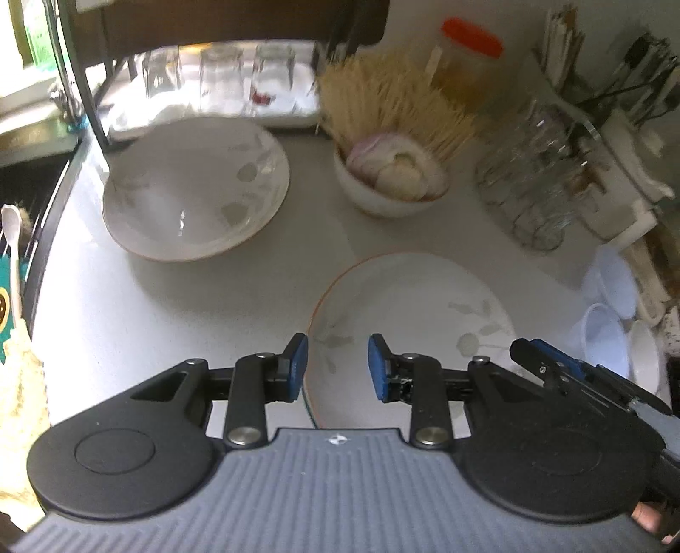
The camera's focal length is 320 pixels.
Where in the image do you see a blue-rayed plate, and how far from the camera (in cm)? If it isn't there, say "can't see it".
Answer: can't see it
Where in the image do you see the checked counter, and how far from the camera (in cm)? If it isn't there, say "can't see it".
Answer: can't see it
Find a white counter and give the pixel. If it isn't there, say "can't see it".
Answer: (170, 306)
